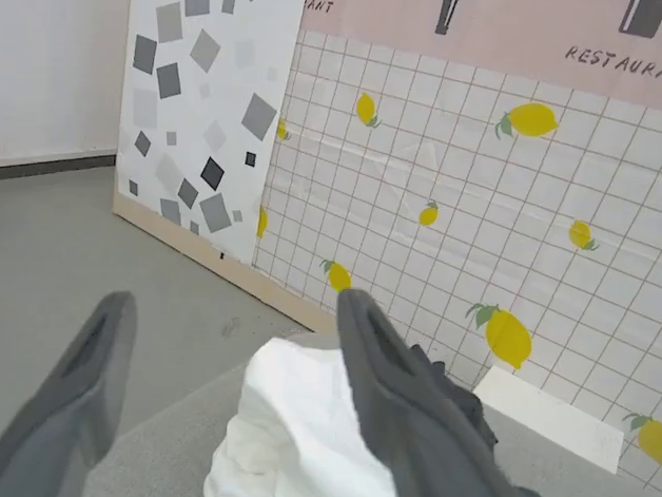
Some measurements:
[request] What's the distance from my viewpoint to the surface at (635, 358)? Report lengths in mm. No need to be exact. Return JSON.
[reply] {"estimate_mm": 927}
[request] Tell me if the surface at (144, 211) is nearer to the camera than 700 mm. Return JSON.
[reply] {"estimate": false}
[request] Less than 2000 mm between the lens and the surface at (328, 149)? Return JSON.
[reply] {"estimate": true}
